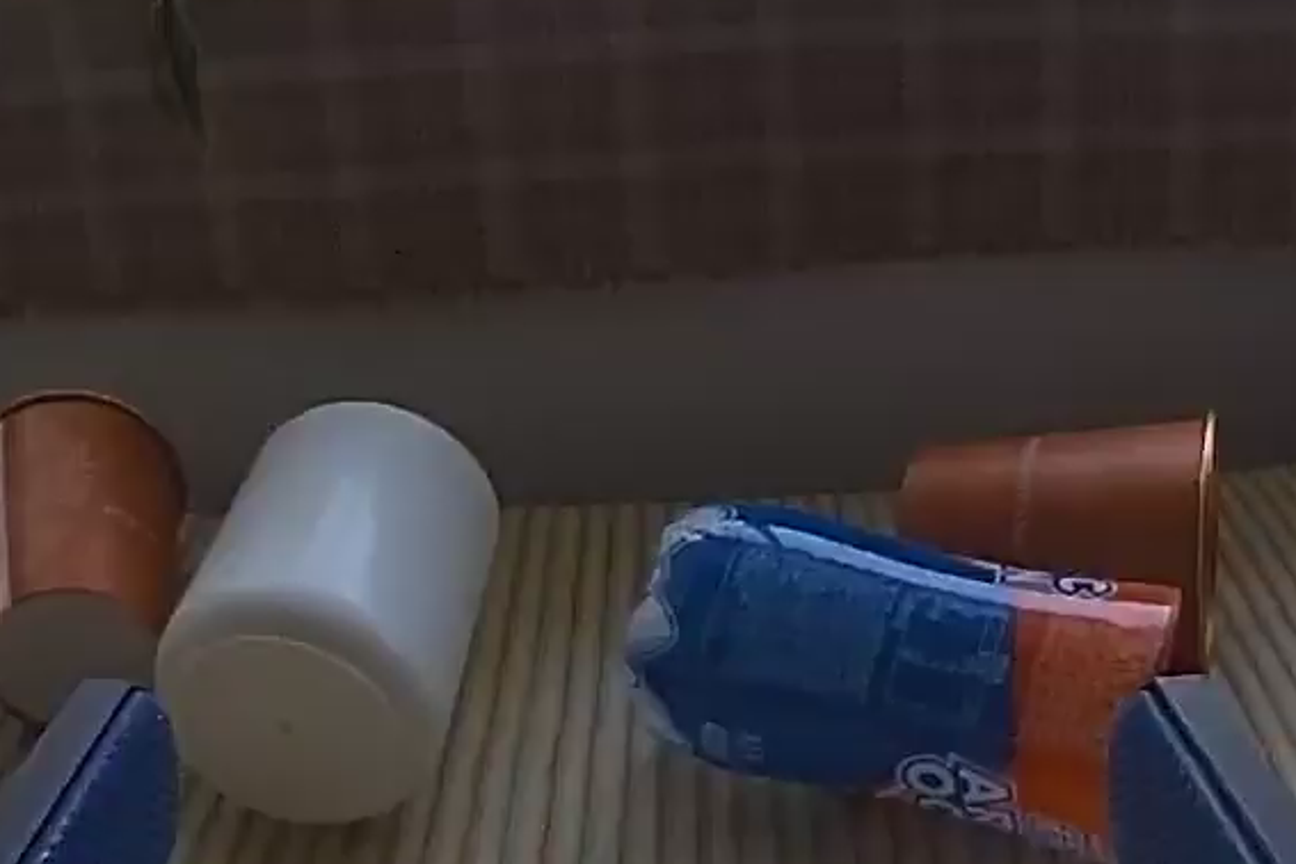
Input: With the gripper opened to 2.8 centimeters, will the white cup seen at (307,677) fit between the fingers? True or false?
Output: False.
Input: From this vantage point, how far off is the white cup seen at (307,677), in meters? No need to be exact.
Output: 0.29 meters from the camera.
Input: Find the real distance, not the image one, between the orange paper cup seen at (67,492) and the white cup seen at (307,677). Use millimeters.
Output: It's about 107 millimeters.
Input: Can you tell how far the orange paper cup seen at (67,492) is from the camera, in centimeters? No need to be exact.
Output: It's 36 centimeters away.
